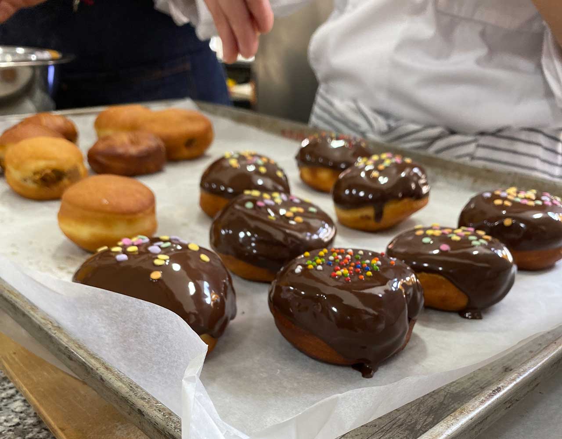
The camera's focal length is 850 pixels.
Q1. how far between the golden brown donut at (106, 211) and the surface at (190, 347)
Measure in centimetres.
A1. 19.8

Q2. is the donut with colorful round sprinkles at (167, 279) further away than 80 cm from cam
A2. No.

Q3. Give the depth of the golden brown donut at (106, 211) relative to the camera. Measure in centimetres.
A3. 59.2

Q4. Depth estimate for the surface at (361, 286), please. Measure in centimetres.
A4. 47.5

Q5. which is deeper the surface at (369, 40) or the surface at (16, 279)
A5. surface at (369, 40)

